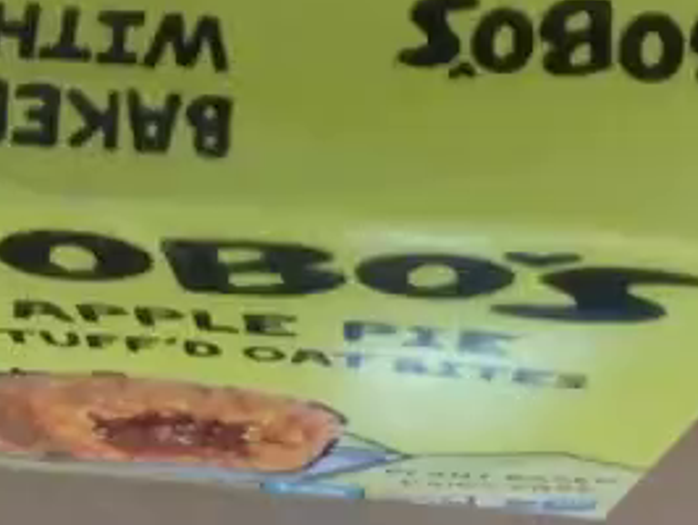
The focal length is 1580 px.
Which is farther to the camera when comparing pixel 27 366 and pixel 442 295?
pixel 27 366

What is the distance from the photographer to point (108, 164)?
0.17 meters

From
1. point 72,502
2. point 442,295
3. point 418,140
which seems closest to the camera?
point 418,140

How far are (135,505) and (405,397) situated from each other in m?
0.10

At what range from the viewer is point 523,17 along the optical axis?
16.7 centimetres

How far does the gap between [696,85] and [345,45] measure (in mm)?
36

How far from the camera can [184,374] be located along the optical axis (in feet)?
0.75

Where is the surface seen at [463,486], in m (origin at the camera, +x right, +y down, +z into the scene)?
(0.020, 0.039, 0.281)

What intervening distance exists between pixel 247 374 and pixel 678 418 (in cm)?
6.1

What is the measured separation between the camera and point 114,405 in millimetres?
246

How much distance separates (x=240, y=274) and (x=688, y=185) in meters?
0.05

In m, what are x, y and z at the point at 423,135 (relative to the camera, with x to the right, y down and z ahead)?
(0.008, -0.013, 0.165)

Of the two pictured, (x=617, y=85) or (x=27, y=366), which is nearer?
(x=617, y=85)

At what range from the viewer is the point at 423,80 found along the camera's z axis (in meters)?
0.17

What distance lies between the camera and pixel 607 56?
0.17 metres

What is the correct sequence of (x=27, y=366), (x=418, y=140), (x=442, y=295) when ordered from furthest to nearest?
(x=27, y=366), (x=442, y=295), (x=418, y=140)

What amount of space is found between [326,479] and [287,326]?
0.08 meters

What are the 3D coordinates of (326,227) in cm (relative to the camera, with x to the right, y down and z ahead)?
(-0.2, -0.4, 16.8)

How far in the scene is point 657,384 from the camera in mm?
214

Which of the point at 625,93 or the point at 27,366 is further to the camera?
the point at 27,366

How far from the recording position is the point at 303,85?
16.6cm

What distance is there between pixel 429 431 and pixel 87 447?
0.207 ft

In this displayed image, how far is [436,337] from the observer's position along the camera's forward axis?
0.670 ft
